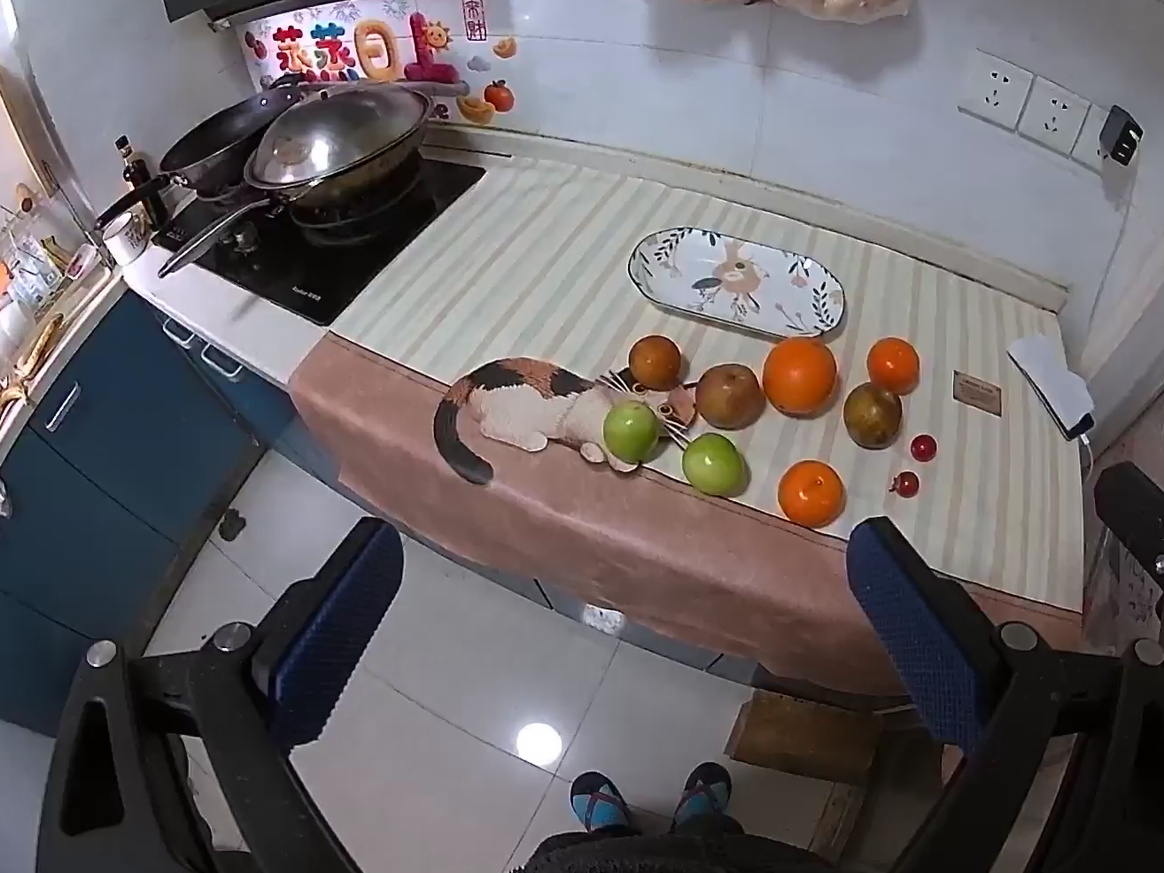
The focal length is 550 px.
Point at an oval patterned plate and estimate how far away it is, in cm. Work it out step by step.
Location: (704, 274)
Edge pixels: (631, 256), (843, 310)
Apparent size = sqrt((843 - 631)**2 + (310 - 256)**2) = 219 px
Physical size ~ 27.4 cm
Depth = focal length * physical size / apparent size = 550 * 27.4 / 219 = 68.8 cm
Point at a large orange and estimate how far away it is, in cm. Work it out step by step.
Location: (803, 374)
Edge pixels: (799, 337), (799, 414)
Apparent size = 414 - 337 = 77 px
Physical size ~ 8.1 cm
Depth = focal length * physical size / apparent size = 550 * 8.1 / 77 = 57.9 cm
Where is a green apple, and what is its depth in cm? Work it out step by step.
Location: (714, 466)
Edge pixels: (694, 440), (733, 492)
Apparent size = sqrt((733 - 694)**2 + (492 - 440)**2) = 65 px
Physical size ~ 6.2 cm
Depth = focal length * physical size / apparent size = 550 * 6.2 / 65 = 52.5 cm
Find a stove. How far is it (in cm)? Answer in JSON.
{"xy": [266, 254], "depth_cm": 75.3}
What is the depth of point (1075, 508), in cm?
45.8
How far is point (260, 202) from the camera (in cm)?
62.8
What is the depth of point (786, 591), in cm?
43.7
